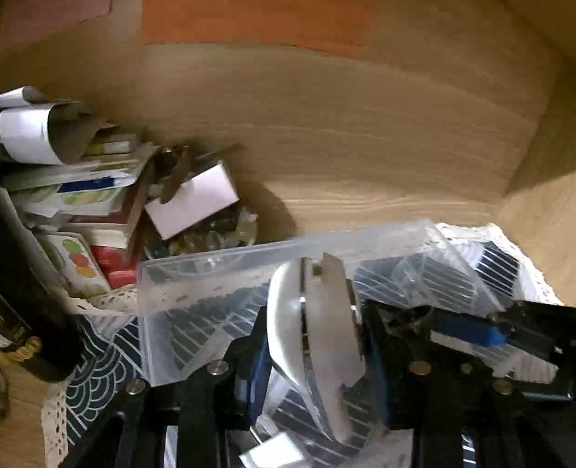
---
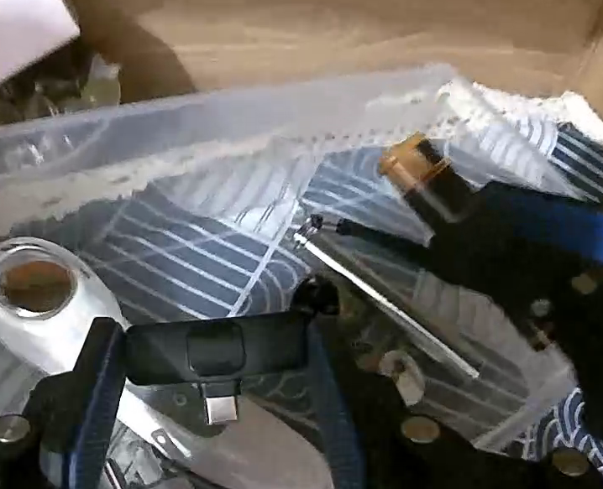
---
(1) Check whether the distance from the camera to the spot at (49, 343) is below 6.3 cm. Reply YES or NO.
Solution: NO.
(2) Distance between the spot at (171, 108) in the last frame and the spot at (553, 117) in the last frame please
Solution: 33.4 cm.
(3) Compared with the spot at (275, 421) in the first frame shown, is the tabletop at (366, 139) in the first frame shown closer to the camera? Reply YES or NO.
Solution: NO.
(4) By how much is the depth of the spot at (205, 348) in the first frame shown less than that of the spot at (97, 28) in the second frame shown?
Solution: 4.5 cm.
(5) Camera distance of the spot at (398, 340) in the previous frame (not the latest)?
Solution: 8.7 cm.
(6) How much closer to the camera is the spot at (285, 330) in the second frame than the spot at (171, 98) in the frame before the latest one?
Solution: 9.3 cm.
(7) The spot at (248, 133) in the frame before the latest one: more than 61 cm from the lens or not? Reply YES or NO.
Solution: NO.
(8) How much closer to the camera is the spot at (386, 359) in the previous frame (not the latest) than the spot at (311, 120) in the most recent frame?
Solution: 17.0 cm.
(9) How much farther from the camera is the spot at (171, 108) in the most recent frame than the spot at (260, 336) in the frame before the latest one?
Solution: 8.7 cm.
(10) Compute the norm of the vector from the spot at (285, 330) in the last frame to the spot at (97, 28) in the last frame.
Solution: 22.1 cm.
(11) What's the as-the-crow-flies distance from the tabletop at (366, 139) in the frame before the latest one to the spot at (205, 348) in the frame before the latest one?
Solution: 25.9 cm.
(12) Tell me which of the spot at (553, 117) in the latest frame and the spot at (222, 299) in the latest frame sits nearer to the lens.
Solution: The spot at (222, 299) in the latest frame.
